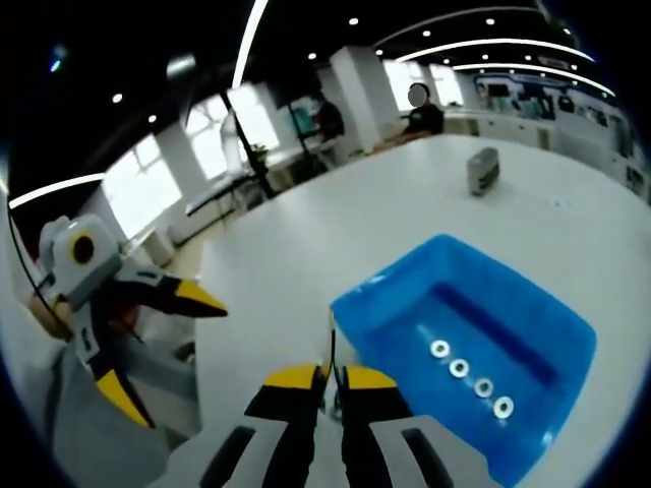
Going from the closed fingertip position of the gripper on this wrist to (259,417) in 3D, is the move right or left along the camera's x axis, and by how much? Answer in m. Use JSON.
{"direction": "left", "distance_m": 0.026}

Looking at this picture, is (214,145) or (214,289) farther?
(214,145)

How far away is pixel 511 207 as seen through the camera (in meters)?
0.247

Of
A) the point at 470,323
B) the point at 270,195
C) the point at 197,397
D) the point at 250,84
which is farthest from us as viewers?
the point at 250,84

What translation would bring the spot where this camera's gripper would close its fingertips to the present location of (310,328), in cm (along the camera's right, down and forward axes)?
(-2.2, 0.8, 8.4)

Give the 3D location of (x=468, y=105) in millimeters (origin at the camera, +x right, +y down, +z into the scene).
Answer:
(3289, -3651, 3271)

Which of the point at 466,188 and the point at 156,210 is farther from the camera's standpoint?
the point at 156,210

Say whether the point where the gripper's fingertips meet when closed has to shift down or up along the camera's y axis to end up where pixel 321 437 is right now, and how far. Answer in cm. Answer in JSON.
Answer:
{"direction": "down", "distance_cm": 6.8}

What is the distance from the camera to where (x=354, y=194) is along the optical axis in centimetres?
46.3

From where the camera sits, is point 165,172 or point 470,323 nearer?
point 470,323

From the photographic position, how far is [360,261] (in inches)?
10.61

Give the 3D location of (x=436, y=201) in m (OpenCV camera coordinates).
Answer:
(0.187, -0.101, 0.331)

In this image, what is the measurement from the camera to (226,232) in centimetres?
57.0

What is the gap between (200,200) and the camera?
2.149 feet

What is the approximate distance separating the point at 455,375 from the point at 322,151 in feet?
7.609

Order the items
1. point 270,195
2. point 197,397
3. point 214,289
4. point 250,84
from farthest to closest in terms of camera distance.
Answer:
1. point 250,84
2. point 270,195
3. point 214,289
4. point 197,397

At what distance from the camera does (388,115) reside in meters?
3.069

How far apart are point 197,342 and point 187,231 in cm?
423.5

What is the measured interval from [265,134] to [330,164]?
218.0 centimetres

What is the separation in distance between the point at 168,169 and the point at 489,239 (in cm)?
445.8

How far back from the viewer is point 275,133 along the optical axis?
347.9cm

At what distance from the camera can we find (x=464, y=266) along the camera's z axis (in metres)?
0.156

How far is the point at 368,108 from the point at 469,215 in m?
3.669

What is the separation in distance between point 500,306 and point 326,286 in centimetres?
18.9

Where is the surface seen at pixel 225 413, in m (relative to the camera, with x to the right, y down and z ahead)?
(-0.098, 0.145, 0.149)

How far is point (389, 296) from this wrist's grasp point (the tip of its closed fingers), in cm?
7.1

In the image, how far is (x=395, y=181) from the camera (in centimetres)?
45.9
